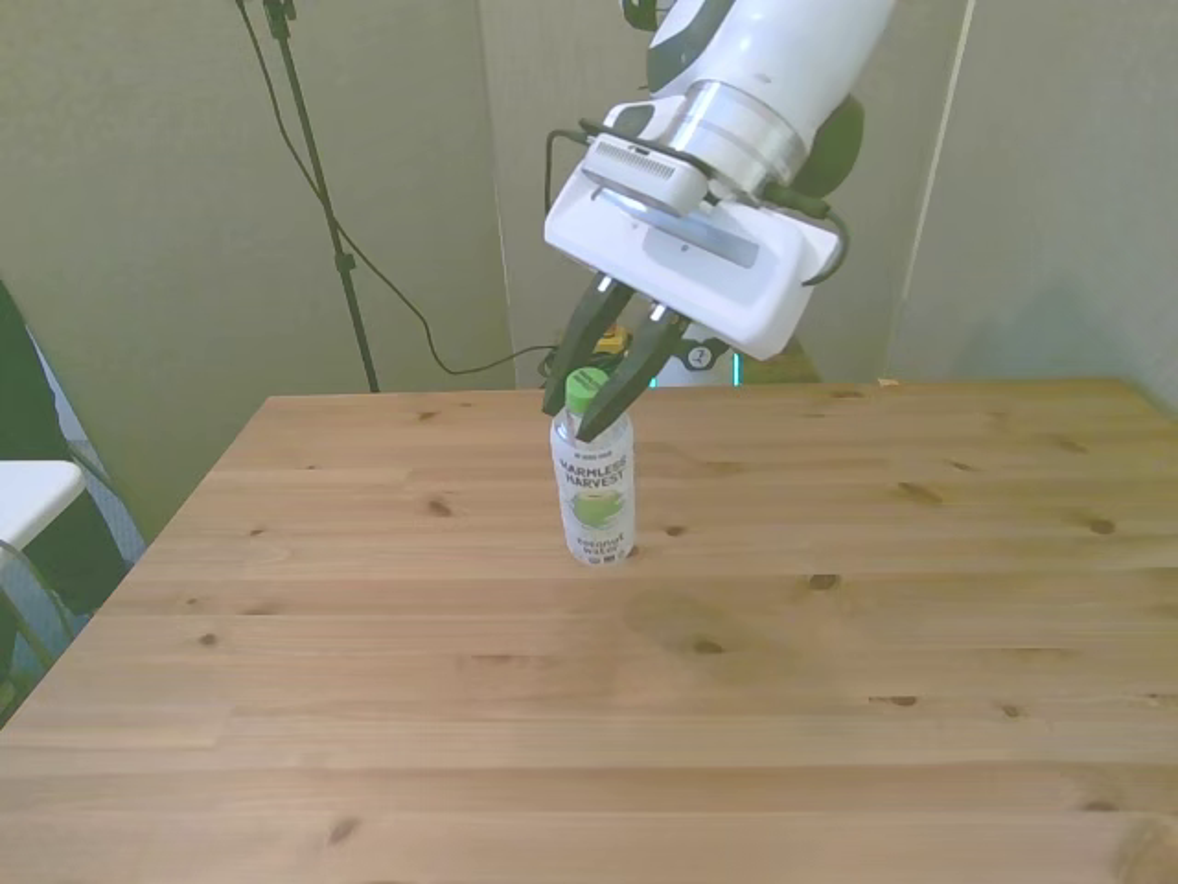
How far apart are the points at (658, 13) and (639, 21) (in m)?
0.026
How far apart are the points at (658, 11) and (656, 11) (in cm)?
0.2
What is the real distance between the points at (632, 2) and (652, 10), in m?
0.025
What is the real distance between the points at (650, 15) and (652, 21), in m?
0.008
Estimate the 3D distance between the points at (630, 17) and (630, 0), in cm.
2.3
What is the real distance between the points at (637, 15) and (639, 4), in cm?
1.5
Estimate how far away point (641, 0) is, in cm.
80.2
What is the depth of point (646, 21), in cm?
82.4
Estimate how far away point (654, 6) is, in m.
0.803
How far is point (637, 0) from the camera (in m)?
0.806
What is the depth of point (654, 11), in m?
0.810
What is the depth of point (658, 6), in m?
0.803
